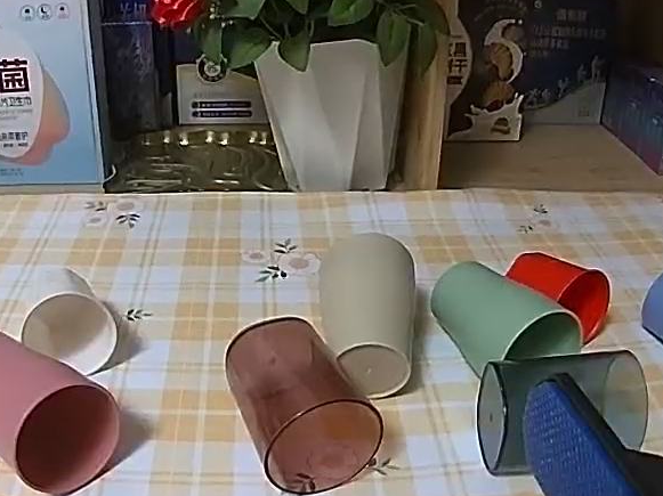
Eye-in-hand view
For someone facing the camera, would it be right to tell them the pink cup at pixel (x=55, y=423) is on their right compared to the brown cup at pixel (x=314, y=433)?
yes
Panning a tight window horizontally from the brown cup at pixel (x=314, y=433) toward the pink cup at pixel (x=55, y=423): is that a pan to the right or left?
left
